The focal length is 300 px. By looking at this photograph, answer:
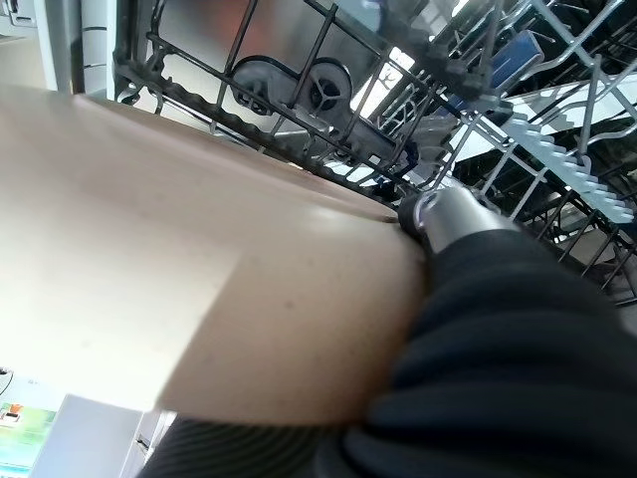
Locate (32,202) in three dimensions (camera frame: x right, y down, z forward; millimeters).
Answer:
(-57, -8, 63)

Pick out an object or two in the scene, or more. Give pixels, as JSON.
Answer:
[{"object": "dishwasher rack", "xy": [328, 89]}]

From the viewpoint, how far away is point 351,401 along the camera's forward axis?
66mm

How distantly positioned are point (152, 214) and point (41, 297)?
0.087 feet

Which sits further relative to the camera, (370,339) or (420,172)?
(420,172)

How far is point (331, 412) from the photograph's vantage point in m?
0.07

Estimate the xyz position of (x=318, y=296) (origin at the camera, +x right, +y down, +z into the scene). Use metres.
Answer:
(0.002, 0.012, 0.069)

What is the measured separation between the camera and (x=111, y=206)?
0.06 meters

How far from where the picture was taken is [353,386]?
0.07 m

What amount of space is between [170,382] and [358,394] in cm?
4.0

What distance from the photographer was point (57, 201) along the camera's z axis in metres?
0.06

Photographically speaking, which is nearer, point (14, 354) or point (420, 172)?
point (14, 354)

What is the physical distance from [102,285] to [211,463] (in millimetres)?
40

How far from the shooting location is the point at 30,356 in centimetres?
6.1

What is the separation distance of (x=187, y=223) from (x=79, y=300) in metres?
0.03

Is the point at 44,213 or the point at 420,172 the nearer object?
the point at 44,213

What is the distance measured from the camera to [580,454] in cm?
3.7

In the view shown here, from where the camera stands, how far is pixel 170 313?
0.06 metres
